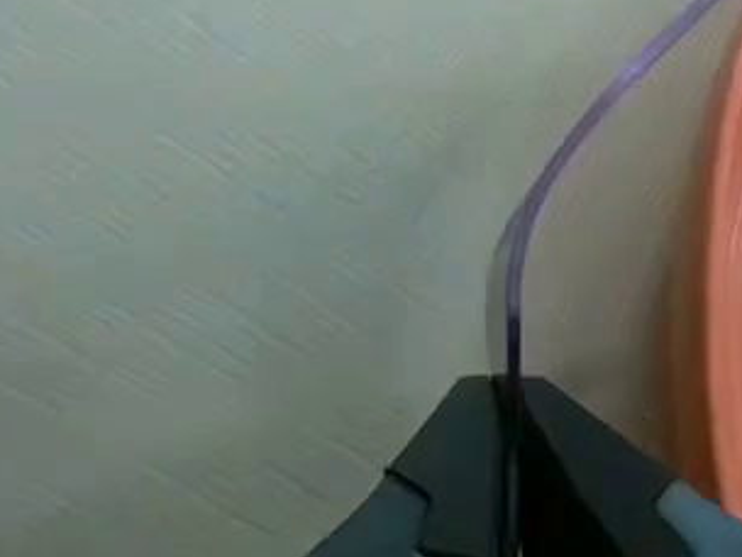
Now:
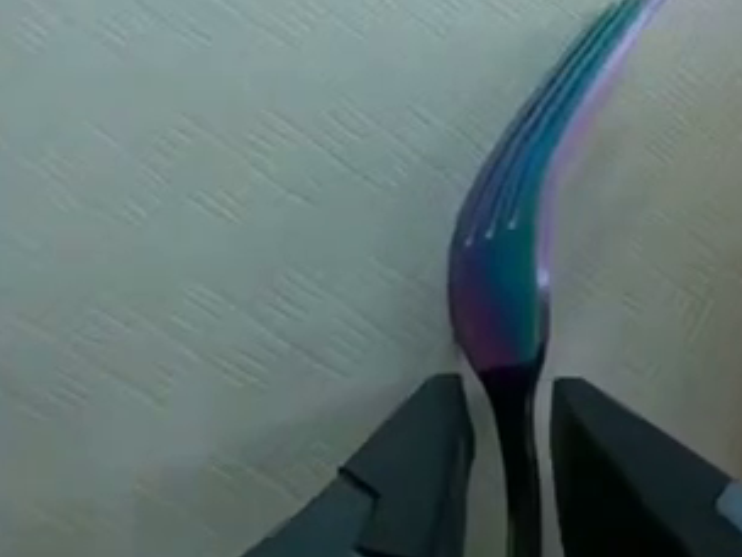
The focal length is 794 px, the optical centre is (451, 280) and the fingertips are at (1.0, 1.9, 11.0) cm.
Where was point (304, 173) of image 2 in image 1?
[198, 192]
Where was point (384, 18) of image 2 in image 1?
[270, 44]
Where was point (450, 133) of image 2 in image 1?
[340, 153]
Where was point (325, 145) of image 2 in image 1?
[218, 165]
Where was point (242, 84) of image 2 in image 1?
[133, 108]
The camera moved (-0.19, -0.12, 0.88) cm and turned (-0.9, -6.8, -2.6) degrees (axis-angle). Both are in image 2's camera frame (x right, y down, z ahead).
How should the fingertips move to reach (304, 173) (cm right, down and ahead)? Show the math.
Match in image 1: (198, 192)
Lens distortion: small
Corrected for the turn = (198, 192) rotated by (0.9, 6.8, 2.6) degrees = (302, 173)
Shift in x = 302 - 304 = -2 px, too small to triangulate
Depth by eye ≈ 11.1 cm
Right of the camera = (x - centre x) × depth / focal length = (304 - 451) × 11.1 / 794 = -2.1 cm
Down from the camera = (y - centre y) × depth / focal length = (173 - 280) × 11.1 / 794 = -1.5 cm
Offset = (right, down, depth) - fingertips = (-2.1, -1.5, 11.1) - (1.0, 1.9, 11.0) = (-3.1, -3.4, 0.1) cm
Would closing now pinch that exact spot? no
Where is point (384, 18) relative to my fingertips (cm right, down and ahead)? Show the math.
Match in image 1: (270, 44)
Lens distortion: small
Corrected for the turn = (270, 44) rotated by (0.9, 6.8, 2.6) degrees = (377, 29)
Shift in y = 29 - 18 = 11 px
Pixels from centre = 29 - 280 = -251 px
Depth = (focal length × move down - pixels from centre × move ahead) / shift = (794 × (-0.12) - (-251) × 0.88) / 11 = (-95.28 - (-220.88)) / 11 = 125.6 / 11 = 11.4 cm
Right of the camera = (x - centre x) × depth / focal length = (384 - 451) × 11.4 / 794 = -1.0 cm
Down from the camera = (y - centre y) × depth / focal length = (18 - 280) × 11.4 / 794 = -3.8 cm
Offset = (right, down, depth) - fingertips = (-1.0, -3.8, 11.4) - (1.0, 1.9, 11.0) = (-2.0, -5.7, 0.4) cm
Would closing now pinch that exact spot? no
